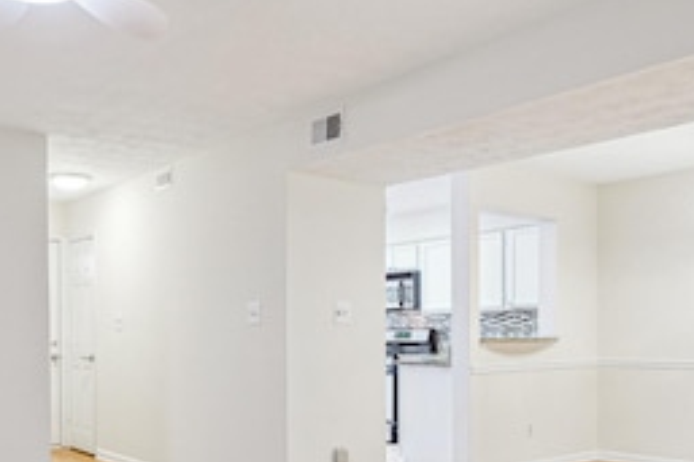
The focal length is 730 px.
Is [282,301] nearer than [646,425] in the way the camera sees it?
Yes

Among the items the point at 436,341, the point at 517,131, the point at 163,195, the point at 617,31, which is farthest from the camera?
the point at 436,341

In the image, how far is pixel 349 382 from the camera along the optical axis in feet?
16.0

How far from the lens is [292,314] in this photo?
4595mm

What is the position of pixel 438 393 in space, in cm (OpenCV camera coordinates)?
(73, 136, 606)

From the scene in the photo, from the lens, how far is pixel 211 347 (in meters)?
5.11

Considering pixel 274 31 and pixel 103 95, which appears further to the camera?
pixel 103 95

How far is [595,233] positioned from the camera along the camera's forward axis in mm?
7266

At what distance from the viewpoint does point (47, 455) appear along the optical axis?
4.59 meters

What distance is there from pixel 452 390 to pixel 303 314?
1833 mm

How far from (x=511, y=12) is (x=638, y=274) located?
4271mm

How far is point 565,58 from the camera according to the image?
3.35 m

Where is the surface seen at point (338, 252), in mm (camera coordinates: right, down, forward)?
(-79, 170, 4926)

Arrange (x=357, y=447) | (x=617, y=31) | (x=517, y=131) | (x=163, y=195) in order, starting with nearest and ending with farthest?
(x=617, y=31) → (x=517, y=131) → (x=357, y=447) → (x=163, y=195)

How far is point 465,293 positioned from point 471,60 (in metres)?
2.56

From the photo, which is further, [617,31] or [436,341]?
[436,341]

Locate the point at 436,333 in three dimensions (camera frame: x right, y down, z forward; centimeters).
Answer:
(79, 99, 693)

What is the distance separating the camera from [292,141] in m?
4.66

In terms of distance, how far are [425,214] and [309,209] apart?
3.81 m

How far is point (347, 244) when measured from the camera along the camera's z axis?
4.99 m

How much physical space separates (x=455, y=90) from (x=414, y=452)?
11.6 ft

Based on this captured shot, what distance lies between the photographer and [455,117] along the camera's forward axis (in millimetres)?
3768

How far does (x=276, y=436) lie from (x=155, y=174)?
8.16 ft
